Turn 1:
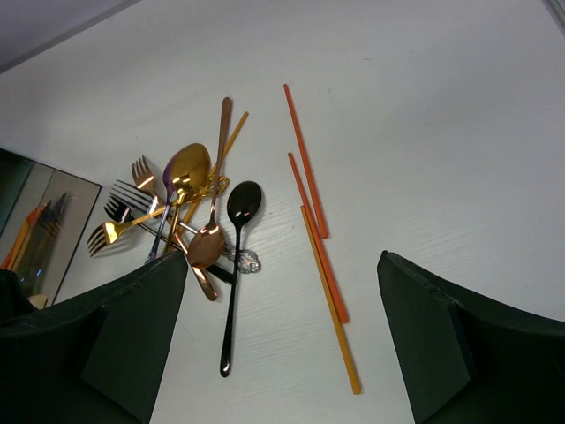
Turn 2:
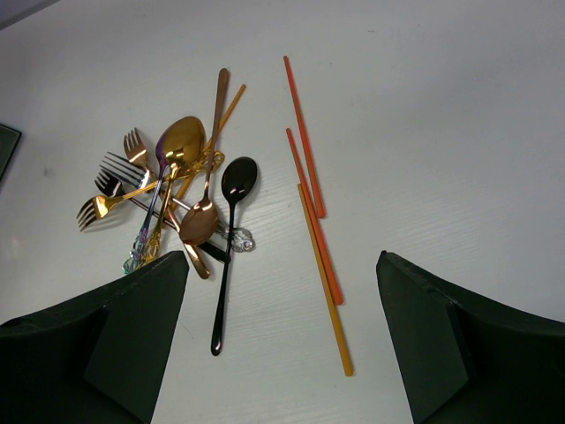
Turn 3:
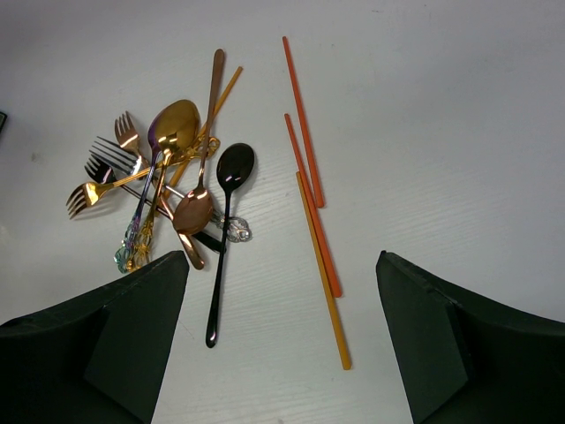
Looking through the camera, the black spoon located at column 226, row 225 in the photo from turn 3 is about 14 inches away.
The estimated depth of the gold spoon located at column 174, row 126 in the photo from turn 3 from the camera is 15 inches.
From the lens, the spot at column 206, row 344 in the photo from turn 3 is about 14 inches away.
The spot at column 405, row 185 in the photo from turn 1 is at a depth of 14 inches.
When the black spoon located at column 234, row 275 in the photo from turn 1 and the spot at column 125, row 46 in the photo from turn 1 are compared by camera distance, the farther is the spot at column 125, row 46 in the photo from turn 1.
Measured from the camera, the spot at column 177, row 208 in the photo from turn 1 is 16 inches away.
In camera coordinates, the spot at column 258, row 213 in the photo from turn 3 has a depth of 14 inches.
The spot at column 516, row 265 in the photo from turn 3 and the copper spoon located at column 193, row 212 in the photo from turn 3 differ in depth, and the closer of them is the spot at column 516, row 265 in the photo from turn 3.
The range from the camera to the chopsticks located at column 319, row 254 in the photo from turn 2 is 13 inches.
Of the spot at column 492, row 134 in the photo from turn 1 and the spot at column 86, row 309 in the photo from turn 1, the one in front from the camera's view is the spot at column 86, row 309 in the photo from turn 1.
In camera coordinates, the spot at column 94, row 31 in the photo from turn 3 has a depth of 17 inches.
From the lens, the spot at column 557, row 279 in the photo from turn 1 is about 12 inches away.
